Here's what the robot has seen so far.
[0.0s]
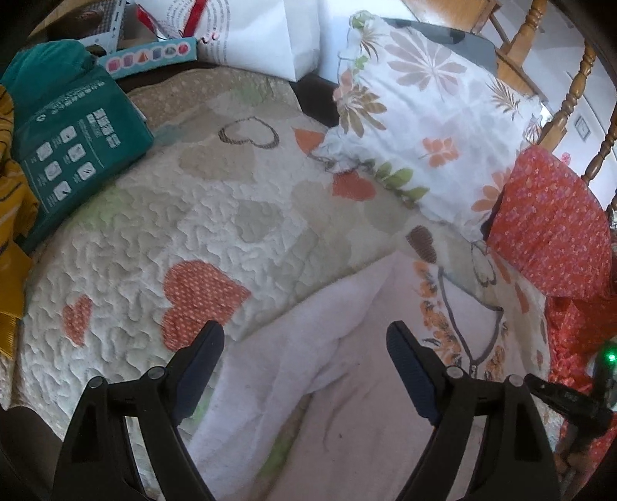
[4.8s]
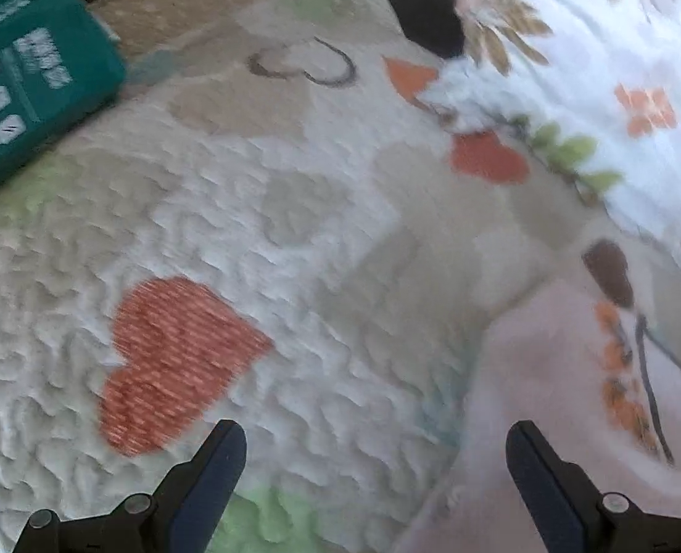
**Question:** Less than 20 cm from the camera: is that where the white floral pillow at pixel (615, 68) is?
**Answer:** no

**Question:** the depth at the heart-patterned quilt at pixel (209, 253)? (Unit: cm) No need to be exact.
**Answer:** 20 cm

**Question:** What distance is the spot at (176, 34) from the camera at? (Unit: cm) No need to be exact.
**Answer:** 31 cm

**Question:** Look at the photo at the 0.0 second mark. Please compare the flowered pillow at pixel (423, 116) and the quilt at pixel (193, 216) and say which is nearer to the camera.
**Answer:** the quilt

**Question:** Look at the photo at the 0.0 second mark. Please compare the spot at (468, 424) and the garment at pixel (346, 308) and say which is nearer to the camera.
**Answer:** the spot at (468, 424)

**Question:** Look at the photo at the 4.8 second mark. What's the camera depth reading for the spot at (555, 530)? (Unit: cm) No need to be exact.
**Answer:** 6 cm

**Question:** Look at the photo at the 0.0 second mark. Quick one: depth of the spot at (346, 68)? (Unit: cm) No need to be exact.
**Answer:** 39 cm

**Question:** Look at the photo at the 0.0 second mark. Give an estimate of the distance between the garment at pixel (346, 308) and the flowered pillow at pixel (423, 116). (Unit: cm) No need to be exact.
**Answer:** 39 cm

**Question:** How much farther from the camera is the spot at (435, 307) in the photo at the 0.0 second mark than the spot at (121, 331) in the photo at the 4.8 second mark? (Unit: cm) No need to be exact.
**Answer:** 14 cm

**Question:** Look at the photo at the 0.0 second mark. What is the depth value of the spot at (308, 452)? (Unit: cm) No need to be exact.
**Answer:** 15 cm

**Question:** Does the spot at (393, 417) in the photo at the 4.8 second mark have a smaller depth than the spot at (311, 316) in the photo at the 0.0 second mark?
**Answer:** yes

